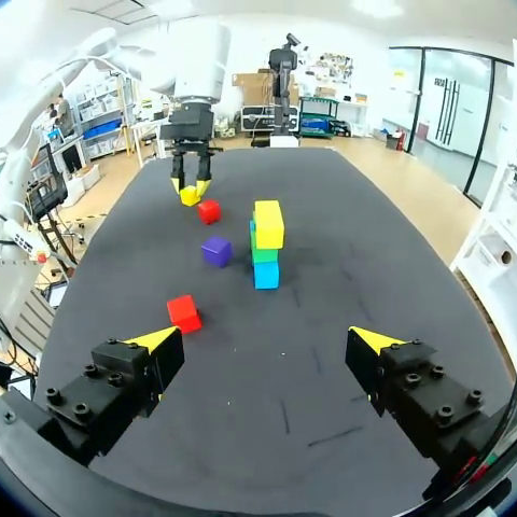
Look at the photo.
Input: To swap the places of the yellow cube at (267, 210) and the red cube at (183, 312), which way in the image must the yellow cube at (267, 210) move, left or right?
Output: Left.
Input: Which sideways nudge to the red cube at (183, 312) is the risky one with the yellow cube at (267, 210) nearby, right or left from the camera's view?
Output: Right.
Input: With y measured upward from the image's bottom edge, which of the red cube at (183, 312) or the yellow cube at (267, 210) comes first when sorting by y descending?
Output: The yellow cube.
